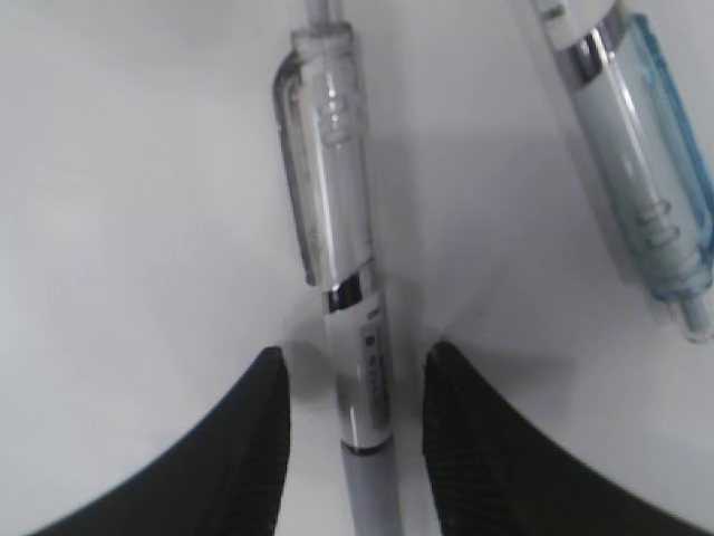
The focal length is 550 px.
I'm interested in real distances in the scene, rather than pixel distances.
how far the point at [66, 79] from the point at [240, 127]
Use a full sentence. -> The point at [240, 127] lies at a distance from the point at [66, 79] of about 37 mm.
how far away is the point at [189, 408] from the camera in this shot
Use a full sentence. -> Along the camera's viewing axis, the point at [189, 408] is 136 mm out.
the depth at the point at [282, 86]? Use a full sentence. -> The point at [282, 86] lies at roughly 102 mm from the camera.
For this image, determine the depth of the point at [66, 79]. Use a full sentence. -> Judging by eye, the point at [66, 79] is 112 mm from the camera.
From this vantage point, how far off is the point at [330, 347]? Use a full sentence. -> Judging by eye, the point at [330, 347] is 115 mm from the camera.
depth of the point at [119, 189]
Use a full sentence. -> The point at [119, 189] lies at roughly 118 mm from the camera.
Depth estimate for the point at [335, 22], please. Use a full sentence. -> In camera coordinates, the point at [335, 22] has a depth of 99 mm.
Distance from the point at [119, 189] to the point at [189, 408]? Use a full sentence. -> A string stretched from the point at [189, 408] to the point at [119, 189] would measure 56 mm.
